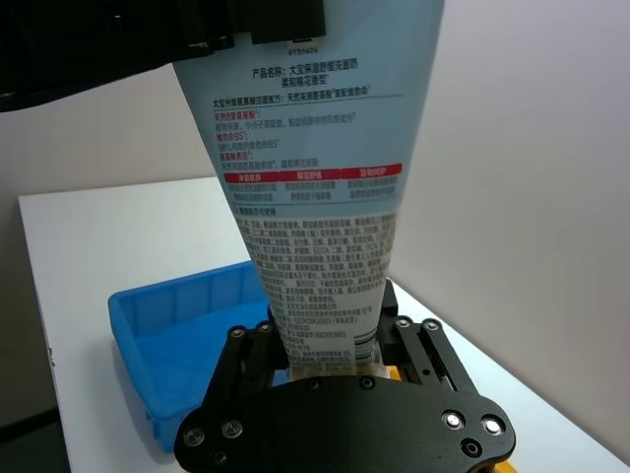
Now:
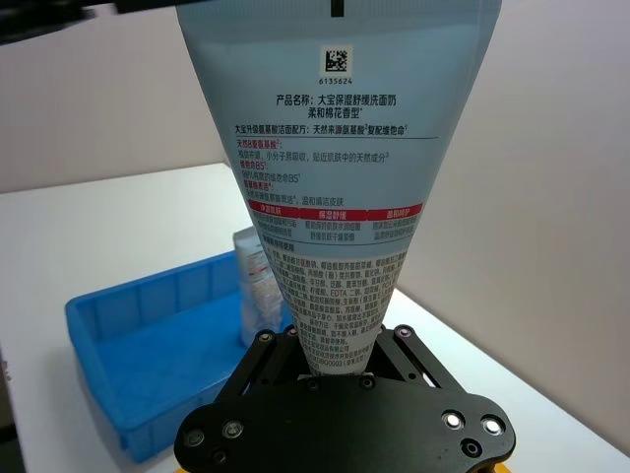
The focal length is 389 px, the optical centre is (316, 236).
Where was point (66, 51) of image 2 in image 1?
hidden
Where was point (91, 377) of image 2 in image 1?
[130, 368]
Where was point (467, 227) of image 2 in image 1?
[495, 242]
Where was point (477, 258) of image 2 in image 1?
[505, 274]
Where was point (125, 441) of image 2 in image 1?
[158, 431]
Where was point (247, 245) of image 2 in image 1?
hidden
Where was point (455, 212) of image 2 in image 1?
[483, 227]
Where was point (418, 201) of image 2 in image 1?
moved
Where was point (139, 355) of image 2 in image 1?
[172, 351]
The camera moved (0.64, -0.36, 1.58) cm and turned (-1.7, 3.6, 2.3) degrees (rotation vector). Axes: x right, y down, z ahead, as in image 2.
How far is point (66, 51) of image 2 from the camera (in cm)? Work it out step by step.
In image 1: hidden, so can't triangulate
Estimated depth ≈ 66.7 cm
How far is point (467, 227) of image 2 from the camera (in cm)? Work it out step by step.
In image 1: (495, 242)
Lens distortion: small
Without the rotation = (495, 242) rotated by (1.7, -3.6, -2.3) degrees = (466, 224)
Disparity in y = 224 - 227 = -3 px, too small to triangulate
Estimated depth ≈ 51.3 cm
